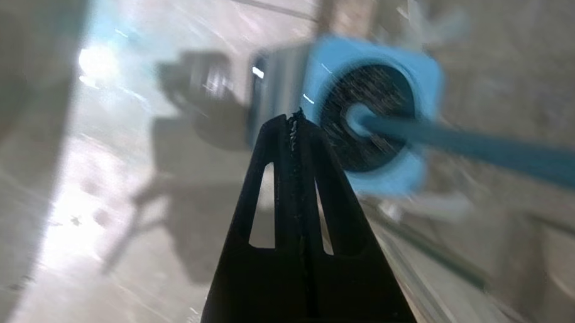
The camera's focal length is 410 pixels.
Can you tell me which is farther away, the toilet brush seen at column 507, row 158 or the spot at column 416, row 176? The spot at column 416, row 176
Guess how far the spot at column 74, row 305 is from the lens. 39.8 centimeters
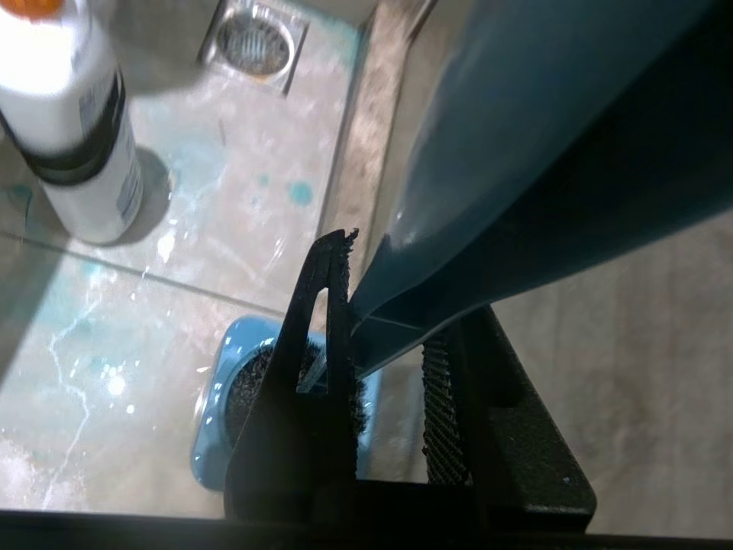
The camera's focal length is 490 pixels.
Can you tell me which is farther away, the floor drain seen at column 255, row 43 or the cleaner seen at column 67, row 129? The floor drain
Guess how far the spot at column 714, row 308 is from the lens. 66.7 centimeters
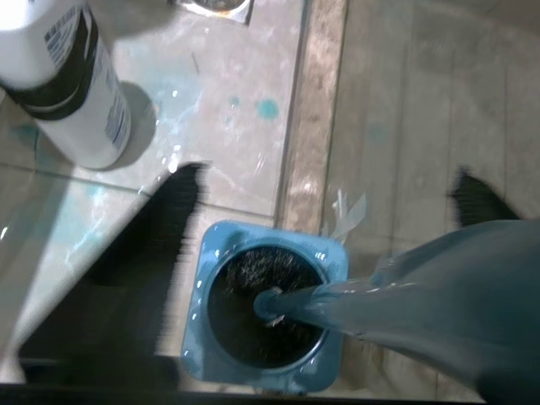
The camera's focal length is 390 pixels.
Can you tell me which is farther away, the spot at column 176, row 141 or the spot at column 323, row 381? The spot at column 176, row 141
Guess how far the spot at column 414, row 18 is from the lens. 49.4 centimeters
